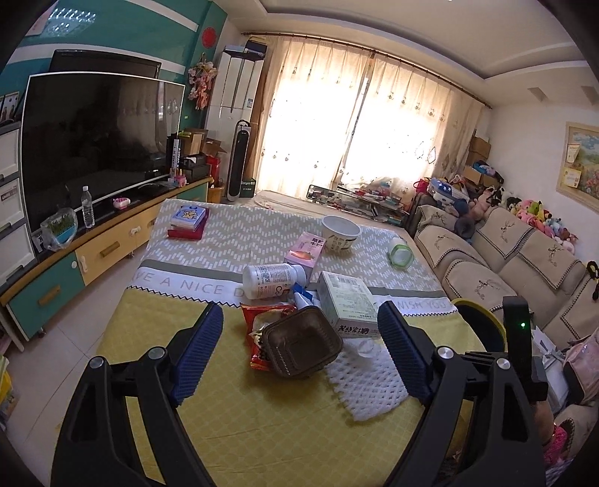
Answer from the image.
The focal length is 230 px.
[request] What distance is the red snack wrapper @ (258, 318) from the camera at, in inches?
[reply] 10.3 inches.
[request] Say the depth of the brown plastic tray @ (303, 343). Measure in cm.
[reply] 23.1 centimeters.
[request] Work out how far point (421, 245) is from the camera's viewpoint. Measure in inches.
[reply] 80.9 inches.
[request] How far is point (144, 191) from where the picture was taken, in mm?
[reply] 1428 millimeters.
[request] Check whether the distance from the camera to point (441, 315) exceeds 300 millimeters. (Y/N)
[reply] Y.
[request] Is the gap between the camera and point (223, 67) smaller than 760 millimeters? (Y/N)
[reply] N.
